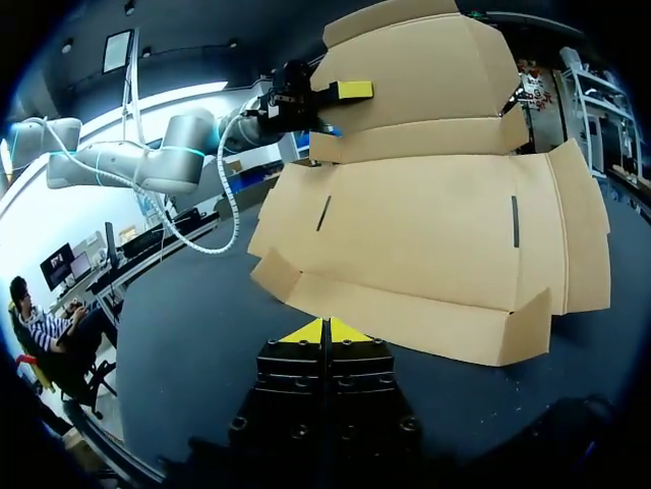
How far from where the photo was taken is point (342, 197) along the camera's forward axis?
0.228m

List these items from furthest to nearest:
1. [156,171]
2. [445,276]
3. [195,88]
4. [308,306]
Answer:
[195,88] > [156,171] > [308,306] > [445,276]

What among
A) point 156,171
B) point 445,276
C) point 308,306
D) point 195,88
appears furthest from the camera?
point 195,88

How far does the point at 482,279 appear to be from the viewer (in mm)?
120

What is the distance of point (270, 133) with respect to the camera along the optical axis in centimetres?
30.8

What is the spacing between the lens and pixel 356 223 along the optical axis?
0.205 meters

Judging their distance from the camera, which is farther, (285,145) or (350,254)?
(285,145)

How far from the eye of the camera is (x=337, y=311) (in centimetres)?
17.1

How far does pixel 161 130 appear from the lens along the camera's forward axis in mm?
2054

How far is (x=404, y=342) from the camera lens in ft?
0.407

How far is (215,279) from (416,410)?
11.72 inches

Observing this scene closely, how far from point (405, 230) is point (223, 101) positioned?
3927 millimetres

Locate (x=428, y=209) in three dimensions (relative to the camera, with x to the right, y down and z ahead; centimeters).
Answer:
(8.5, -3.0, 16.5)

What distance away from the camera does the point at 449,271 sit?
0.139 metres

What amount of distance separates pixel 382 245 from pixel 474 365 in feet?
0.401

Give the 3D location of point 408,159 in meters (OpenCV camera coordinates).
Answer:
(0.083, -0.088, 0.198)

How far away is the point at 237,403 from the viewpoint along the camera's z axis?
0.102 m

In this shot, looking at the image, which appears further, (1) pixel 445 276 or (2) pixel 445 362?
(1) pixel 445 276

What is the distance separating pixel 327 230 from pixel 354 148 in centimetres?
10.9

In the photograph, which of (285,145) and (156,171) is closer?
(156,171)

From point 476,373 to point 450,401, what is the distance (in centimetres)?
2.4

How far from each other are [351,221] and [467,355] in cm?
15.6

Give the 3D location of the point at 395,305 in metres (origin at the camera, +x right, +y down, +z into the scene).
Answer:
(0.052, 0.046, 0.154)
